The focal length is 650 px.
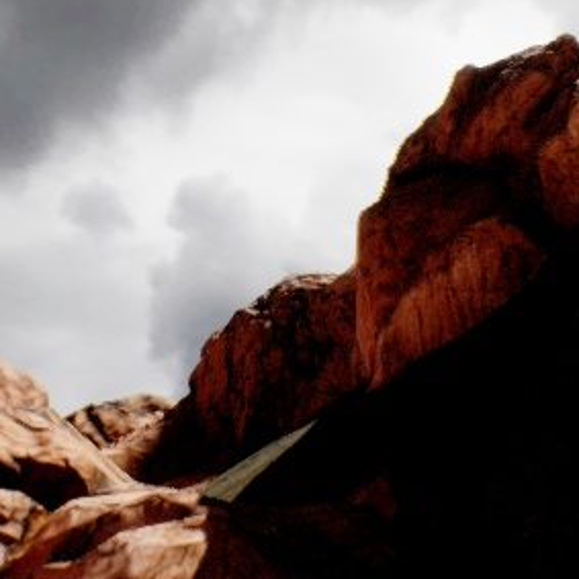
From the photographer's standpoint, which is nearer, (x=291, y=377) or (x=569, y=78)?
(x=569, y=78)

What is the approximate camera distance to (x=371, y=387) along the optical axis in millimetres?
22007

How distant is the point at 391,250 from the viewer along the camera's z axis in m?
22.0

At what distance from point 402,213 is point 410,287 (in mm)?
2794

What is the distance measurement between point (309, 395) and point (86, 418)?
129 feet

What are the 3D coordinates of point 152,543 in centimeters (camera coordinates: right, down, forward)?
(-240, 420, 1181)

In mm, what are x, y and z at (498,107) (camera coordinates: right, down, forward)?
(6454, -5808, 20467)

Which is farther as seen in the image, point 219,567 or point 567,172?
point 567,172

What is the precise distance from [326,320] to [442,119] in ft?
65.4

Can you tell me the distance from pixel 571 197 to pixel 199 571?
13183 millimetres

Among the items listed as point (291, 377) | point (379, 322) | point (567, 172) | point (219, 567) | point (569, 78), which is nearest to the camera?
point (219, 567)

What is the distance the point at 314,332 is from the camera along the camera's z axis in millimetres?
40295

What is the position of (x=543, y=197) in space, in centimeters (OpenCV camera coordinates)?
(704, -274, 1893)

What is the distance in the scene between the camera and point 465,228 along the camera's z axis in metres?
20.0

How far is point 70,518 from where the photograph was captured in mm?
14911

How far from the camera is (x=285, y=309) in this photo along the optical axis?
41.9 meters

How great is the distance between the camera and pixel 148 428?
1689 inches

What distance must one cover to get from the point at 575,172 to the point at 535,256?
253 cm

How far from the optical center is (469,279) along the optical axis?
19.5 m

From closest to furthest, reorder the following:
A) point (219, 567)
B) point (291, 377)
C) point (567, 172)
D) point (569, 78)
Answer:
point (219, 567)
point (567, 172)
point (569, 78)
point (291, 377)

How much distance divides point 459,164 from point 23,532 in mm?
16651

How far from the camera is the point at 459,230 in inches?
791
